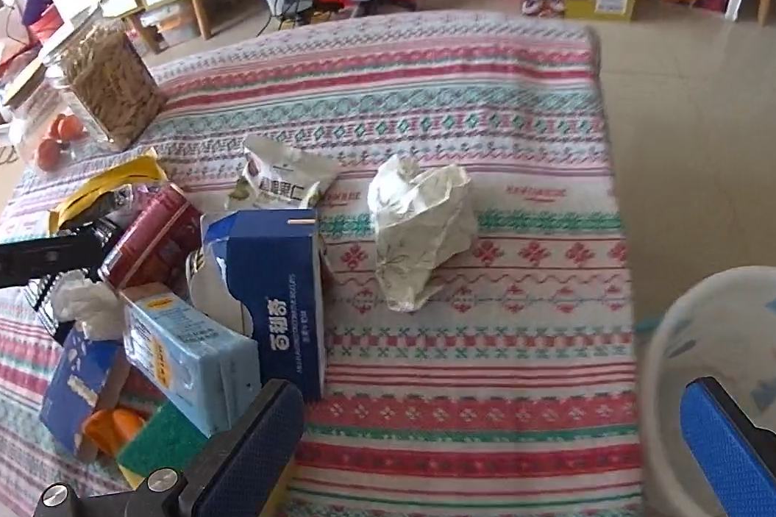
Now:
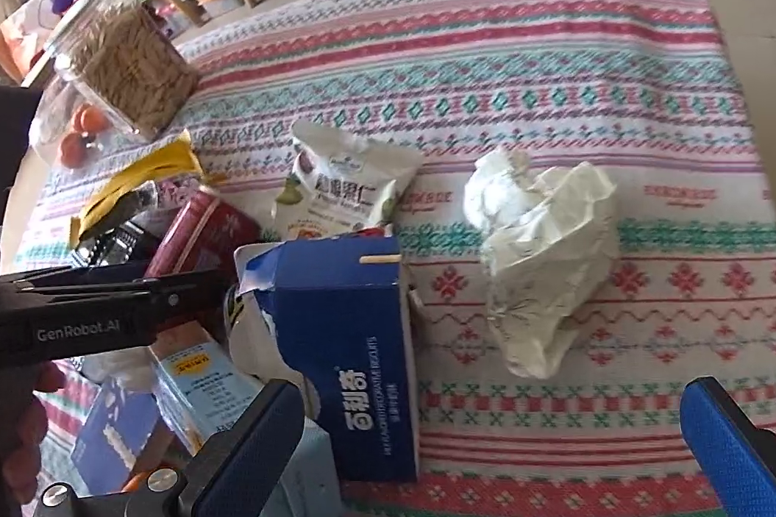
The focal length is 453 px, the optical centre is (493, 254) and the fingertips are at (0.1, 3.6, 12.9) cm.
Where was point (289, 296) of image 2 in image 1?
[237, 243]
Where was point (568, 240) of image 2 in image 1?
[431, 211]
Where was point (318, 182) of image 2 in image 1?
[261, 183]
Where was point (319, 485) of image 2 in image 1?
[247, 385]
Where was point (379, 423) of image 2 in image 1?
[293, 344]
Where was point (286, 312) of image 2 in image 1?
[234, 255]
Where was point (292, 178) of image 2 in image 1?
[241, 180]
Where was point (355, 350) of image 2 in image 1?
[280, 285]
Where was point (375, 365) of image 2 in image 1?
[293, 295]
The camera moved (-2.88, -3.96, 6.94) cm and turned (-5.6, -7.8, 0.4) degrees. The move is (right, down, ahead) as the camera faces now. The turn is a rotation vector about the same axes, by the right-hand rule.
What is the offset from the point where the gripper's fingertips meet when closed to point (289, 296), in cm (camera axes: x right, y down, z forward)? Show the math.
Same point in image 1: (237, 243)
Lens distortion: large, but it has little effect on this depth
Corrected for the turn = (237, 243) rotated by (5.6, 7.8, -0.4) degrees = (311, 202)
Shift in y = 202 - 296 = -94 px
Pixels from centre = 202 - 254 = -52 px
Depth = (focal length × move down - pixels from centre × move ahead) / shift = (453 × (-3.96) - (-52) × 6.94) / (-94) = (-1793.88 - (-360.88)) / (-94) = -1433 / (-94) = 15.2 cm
Right of the camera ≈ -7.4 cm
Down from the camera ≈ 1.5 cm
Offset = (right, down, depth) - fingertips = (-7.4, 1.5, 15.2) - (0.1, 3.6, 12.9) = (-7.5, -2.1, 2.3) cm
Between the fingers? no
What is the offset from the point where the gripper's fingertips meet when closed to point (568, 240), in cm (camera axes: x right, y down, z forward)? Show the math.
Same point in image 1: (431, 211)
Lens distortion: small
Corrected for the turn = (431, 211) rotated by (5.6, 7.8, -0.4) degrees = (492, 167)
Shift in x = 492 - 568 = -76 px
Pixels from centre = 492 - 493 = -1 px
Depth = (focal length × move right - pixels from centre × move ahead) / shift = (453 × (-2.88) - (-1) × 6.94) / (-76) = (-1304.64 - (-6.94)) / (-76) = -1297.7 / (-76) = 17.1 cm
Right of the camera = (x - centre x) × depth / focal length = (568 - 493) × 17.1 / 453 = 2.8 cm
Down from the camera = (y - centre y) × depth / focal length = (240 - 254) × 17.1 / 453 = -0.5 cm
Offset = (right, down, depth) - fingertips = (2.8, -0.5, 17.1) - (0.1, 3.6, 12.9) = (2.7, -4.1, 4.2) cm
Between the fingers? no
